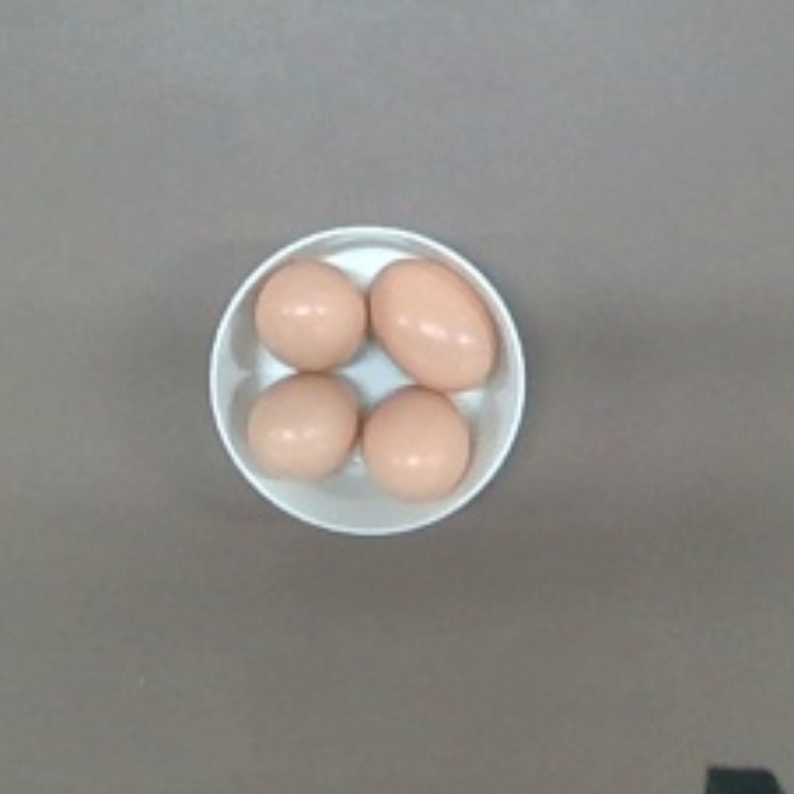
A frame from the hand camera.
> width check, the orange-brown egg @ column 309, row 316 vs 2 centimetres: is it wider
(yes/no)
Yes
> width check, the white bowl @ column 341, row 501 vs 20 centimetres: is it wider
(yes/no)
No
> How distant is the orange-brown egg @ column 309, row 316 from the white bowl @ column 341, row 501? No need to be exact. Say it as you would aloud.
Eight centimetres
